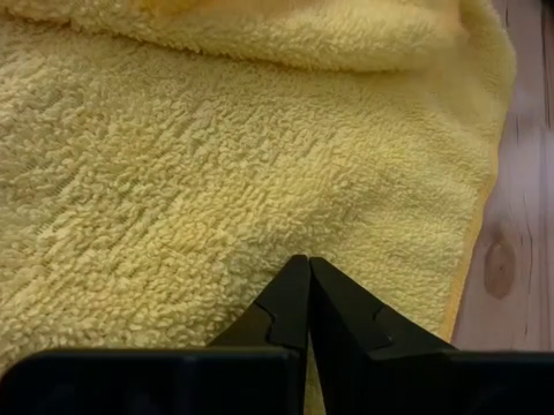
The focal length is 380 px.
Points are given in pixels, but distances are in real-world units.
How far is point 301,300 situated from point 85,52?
0.295 ft

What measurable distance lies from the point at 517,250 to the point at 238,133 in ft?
0.419

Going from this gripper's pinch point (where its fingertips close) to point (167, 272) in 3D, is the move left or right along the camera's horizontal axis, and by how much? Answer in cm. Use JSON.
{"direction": "left", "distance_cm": 3.8}

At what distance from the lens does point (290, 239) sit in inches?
4.36

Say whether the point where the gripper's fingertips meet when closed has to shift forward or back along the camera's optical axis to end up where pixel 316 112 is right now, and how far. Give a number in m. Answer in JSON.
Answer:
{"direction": "forward", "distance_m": 0.023}

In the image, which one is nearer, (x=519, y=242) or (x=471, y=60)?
(x=519, y=242)

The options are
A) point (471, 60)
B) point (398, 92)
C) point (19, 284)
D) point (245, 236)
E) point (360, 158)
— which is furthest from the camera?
point (471, 60)

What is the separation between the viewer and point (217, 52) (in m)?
0.122

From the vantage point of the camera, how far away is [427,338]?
6.1 cm

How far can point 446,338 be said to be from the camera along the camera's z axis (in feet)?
0.398

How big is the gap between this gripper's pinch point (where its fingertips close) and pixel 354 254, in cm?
1.8

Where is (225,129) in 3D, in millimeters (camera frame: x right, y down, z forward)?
(-16, -24, 115)

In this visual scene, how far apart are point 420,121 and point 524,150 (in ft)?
0.240

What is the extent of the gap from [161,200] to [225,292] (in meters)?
0.030

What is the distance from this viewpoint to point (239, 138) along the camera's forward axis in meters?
0.116

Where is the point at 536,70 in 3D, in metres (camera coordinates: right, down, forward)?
(0.154, -0.081, 0.219)

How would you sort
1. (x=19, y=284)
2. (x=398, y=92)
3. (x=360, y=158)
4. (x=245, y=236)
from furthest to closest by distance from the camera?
1. (x=398, y=92)
2. (x=360, y=158)
3. (x=245, y=236)
4. (x=19, y=284)

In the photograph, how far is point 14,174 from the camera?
0.088 metres

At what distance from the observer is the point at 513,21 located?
228mm

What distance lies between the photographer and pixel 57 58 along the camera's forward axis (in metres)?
0.100

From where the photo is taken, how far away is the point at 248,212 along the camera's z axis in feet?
0.356

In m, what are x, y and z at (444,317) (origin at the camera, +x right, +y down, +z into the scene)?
(0.056, 0.037, 0.124)

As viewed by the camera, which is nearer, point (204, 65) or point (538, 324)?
point (204, 65)

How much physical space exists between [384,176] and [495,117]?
8.5 centimetres

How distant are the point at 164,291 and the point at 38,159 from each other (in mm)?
44

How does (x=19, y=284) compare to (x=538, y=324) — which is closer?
(x=19, y=284)

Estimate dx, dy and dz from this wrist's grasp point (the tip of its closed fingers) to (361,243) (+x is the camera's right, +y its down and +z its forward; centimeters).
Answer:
(1.7, -0.8, 1.2)
